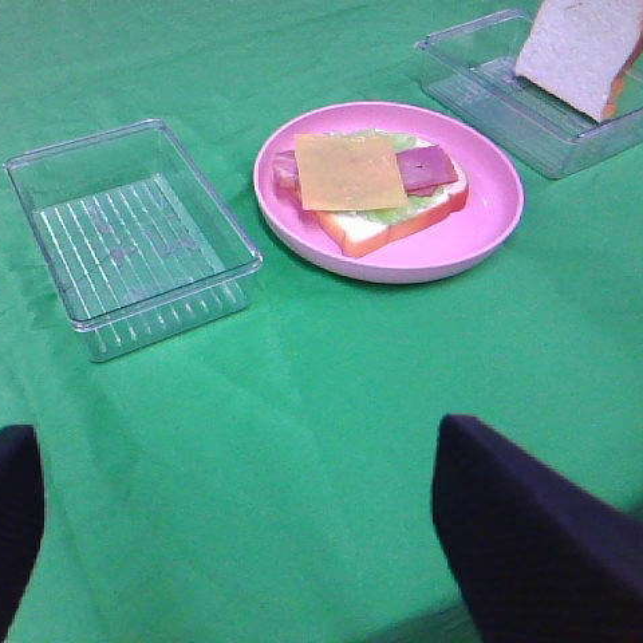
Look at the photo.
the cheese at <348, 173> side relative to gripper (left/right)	Right
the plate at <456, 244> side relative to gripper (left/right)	Right
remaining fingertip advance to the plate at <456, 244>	390 mm
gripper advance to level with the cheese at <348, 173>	423 mm
